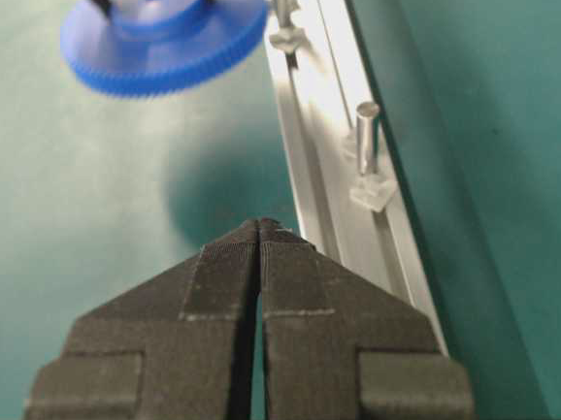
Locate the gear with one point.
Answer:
(160, 33)

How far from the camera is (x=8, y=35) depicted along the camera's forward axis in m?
0.511

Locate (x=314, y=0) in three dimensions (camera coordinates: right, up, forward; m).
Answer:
(0.024, 0.149, 0.451)

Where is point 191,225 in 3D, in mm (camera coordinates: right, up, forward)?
(-55, -10, 392)

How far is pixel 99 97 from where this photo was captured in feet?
1.511

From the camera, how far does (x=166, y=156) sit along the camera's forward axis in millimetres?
423

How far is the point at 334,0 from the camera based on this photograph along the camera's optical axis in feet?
1.480

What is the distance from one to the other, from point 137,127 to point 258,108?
0.086 m

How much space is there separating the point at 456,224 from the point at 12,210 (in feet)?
0.937

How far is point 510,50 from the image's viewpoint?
0.432 metres

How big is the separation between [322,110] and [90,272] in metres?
0.176

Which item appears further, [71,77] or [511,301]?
[71,77]

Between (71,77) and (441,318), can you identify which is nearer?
(441,318)

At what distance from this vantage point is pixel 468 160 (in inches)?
15.38

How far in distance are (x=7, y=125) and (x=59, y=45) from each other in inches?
3.22

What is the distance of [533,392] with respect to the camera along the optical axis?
31.5 cm

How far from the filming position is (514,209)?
370 mm
